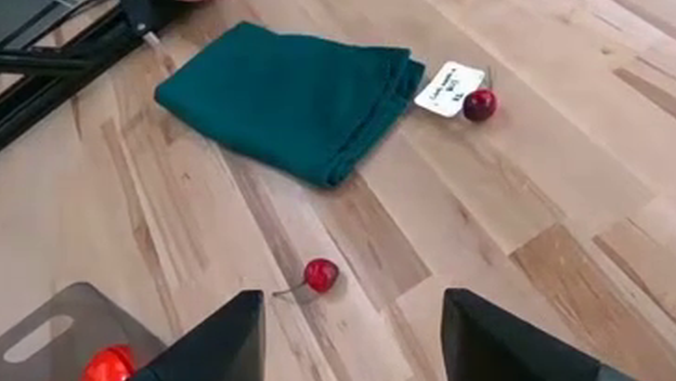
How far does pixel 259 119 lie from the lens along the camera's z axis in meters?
0.525

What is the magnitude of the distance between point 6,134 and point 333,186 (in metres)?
0.452

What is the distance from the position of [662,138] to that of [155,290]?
380mm

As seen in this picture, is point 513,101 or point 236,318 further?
point 513,101

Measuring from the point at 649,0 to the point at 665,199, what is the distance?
16.3 cm

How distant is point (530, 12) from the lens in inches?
18.91

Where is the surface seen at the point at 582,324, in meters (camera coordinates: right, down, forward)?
(0.136, 0.075, 0.343)

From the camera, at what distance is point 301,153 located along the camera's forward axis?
1.584ft

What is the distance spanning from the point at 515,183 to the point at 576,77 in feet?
0.302

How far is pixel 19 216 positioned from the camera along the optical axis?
608mm

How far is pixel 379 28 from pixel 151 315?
312 millimetres

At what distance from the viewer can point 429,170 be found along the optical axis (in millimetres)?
439

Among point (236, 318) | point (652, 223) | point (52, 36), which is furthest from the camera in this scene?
point (52, 36)

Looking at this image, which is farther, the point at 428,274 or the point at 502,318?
the point at 428,274

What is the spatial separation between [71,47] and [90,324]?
0.396 m

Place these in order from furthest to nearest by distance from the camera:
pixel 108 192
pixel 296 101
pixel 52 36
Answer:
1. pixel 52 36
2. pixel 108 192
3. pixel 296 101

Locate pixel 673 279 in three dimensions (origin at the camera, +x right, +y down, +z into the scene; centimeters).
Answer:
(18.3, 4.9, 33.7)

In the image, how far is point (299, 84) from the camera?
0.527m

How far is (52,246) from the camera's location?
1.839 ft

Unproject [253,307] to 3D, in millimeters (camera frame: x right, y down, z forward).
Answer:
(-14, 19, 97)

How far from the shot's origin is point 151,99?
62.3 centimetres

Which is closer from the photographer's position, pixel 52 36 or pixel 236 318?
pixel 236 318

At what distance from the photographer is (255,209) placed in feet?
1.592
